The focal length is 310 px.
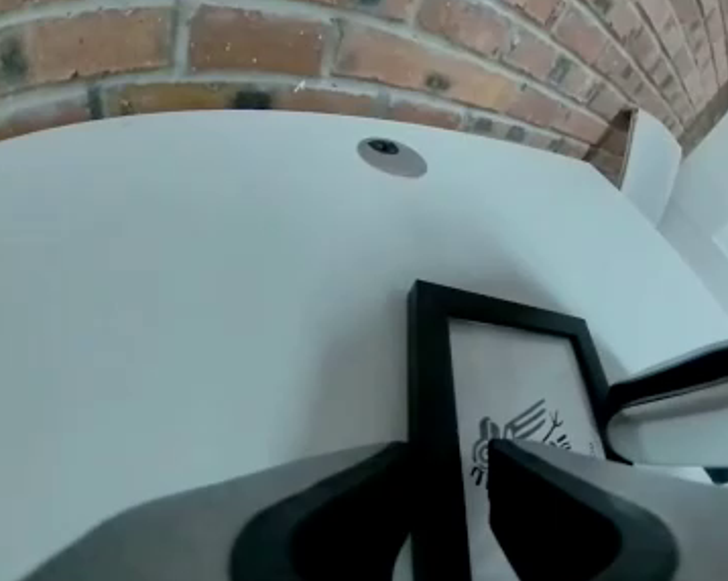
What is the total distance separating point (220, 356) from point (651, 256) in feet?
1.547

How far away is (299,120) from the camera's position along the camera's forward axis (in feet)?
0.804

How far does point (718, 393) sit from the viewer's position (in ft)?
0.208

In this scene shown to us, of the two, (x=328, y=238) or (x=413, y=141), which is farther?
(x=413, y=141)

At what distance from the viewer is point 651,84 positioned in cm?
36.3

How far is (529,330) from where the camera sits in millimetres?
146

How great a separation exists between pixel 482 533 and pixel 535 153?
0.468 metres

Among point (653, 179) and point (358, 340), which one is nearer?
point (358, 340)

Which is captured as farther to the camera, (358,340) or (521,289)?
(521,289)

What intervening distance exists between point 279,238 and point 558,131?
49.8 cm

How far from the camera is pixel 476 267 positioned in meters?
0.183

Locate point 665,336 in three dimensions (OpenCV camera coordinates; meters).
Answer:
(0.277, 0.043, 0.195)

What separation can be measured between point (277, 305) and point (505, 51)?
36.0cm

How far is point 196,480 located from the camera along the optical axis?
89mm

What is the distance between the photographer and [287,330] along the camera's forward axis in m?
0.130

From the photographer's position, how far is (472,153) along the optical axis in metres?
0.301

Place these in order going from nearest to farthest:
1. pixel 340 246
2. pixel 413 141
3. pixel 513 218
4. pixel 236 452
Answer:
1. pixel 236 452
2. pixel 340 246
3. pixel 513 218
4. pixel 413 141

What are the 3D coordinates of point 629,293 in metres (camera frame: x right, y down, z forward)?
(0.248, 0.002, 0.220)

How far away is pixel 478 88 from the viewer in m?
0.306

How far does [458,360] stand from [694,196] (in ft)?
3.581

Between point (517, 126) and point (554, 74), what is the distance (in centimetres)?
9.2

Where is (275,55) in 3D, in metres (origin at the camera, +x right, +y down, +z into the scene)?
(-0.081, -0.186, 0.220)

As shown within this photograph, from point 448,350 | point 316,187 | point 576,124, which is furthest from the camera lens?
point 576,124
